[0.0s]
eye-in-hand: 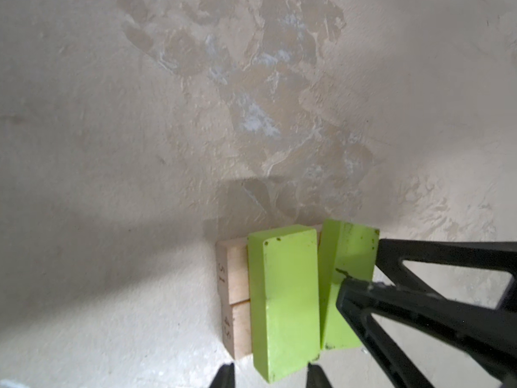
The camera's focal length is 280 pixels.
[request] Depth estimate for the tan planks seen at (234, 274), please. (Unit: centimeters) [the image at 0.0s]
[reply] 13.0
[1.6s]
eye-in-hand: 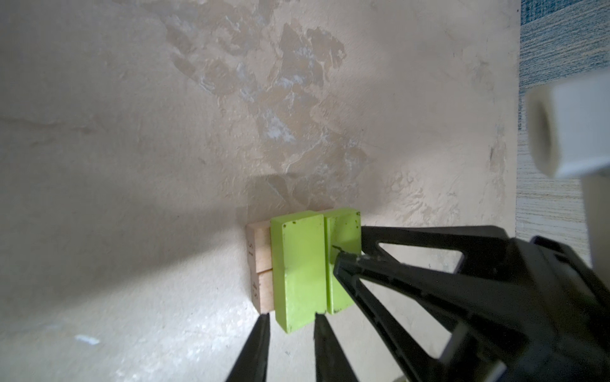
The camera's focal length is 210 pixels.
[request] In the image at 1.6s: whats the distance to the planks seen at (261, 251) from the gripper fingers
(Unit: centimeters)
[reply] 3.9
